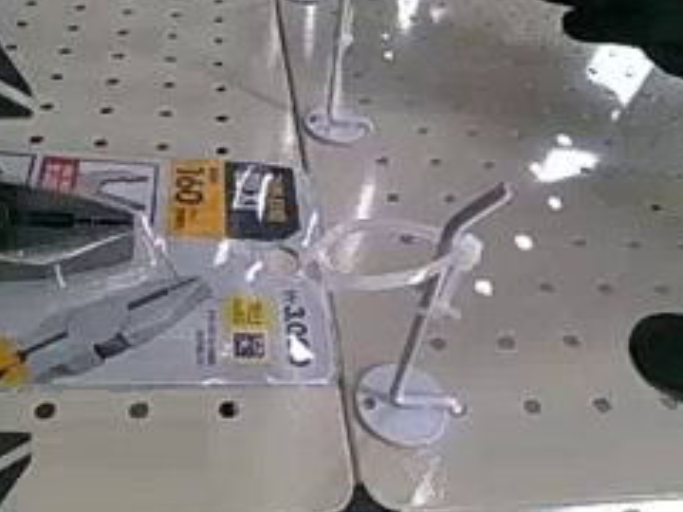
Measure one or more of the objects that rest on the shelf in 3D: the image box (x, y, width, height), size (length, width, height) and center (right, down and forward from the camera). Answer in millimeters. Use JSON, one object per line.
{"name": "metal display hook", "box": [353, 182, 159, 265], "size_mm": [32, 31, 65], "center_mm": [27, 30, 193]}

